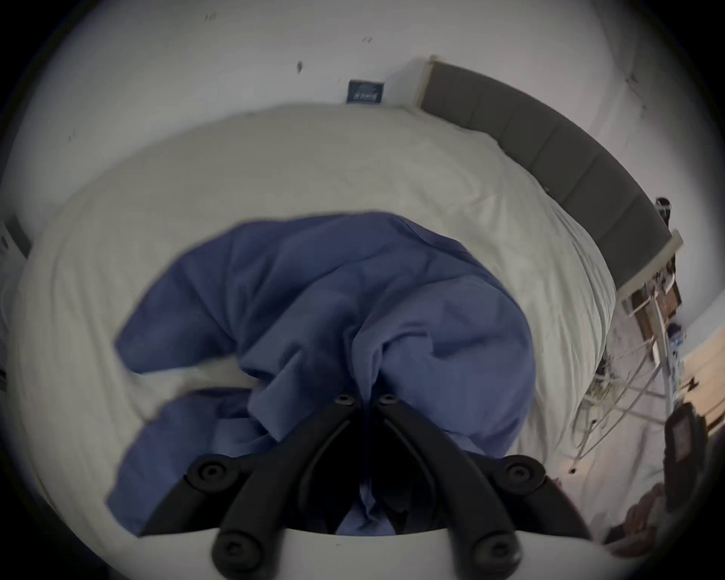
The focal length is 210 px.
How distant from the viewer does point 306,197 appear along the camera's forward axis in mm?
262

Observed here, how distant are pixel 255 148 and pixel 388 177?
0.257 meters

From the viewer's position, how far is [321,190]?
0.896 ft

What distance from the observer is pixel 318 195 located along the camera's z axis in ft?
0.873

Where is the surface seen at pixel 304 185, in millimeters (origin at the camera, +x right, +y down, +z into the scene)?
(-82, -149, 274)

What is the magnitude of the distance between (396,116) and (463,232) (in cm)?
55.3

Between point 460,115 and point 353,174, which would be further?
point 460,115

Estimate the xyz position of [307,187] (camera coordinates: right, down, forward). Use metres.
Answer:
(-0.078, -0.144, 0.272)

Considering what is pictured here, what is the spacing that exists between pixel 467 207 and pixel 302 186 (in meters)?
0.272

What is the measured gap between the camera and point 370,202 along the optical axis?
27.7 cm

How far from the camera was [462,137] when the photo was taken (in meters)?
0.539

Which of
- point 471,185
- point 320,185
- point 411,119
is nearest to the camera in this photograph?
point 320,185

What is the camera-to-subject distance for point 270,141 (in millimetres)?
334

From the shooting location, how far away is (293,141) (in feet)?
1.118

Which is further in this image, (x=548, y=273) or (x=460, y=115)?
(x=460, y=115)

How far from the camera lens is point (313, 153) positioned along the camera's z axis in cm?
32.3

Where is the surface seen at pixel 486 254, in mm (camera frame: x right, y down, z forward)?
(180, -53, 279)

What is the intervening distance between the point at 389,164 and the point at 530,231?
0.326m

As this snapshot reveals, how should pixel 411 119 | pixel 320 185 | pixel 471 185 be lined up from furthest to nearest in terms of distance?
pixel 411 119 → pixel 471 185 → pixel 320 185

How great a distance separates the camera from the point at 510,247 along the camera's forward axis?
305 millimetres

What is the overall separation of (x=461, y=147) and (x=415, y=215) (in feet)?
1.411

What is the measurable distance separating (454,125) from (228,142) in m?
0.743
